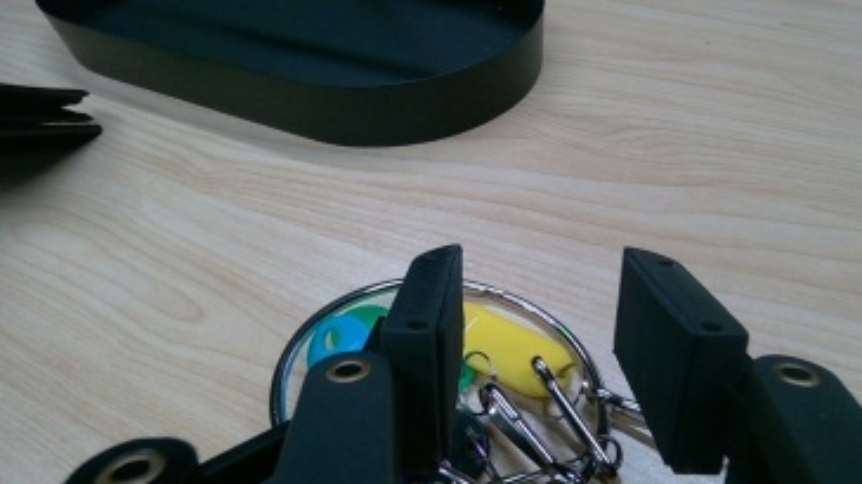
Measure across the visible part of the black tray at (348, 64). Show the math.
Actual span ≈ 23.9 cm
Edge pixels: (88, 67), (539, 67)
Span in pixels = 539 - 88 = 451 px
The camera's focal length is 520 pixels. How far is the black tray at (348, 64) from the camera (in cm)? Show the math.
Depth = focal length · actual span / span in pixels = 520 · 23.9 / 451 = 27.6 cm
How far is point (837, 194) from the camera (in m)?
0.201
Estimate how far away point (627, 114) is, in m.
0.239
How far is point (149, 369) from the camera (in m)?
0.158
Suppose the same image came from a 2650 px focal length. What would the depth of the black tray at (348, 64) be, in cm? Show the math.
Depth = focal length · actual span / span in pixels = 2650 · 23.9 / 451 = 140.4 cm
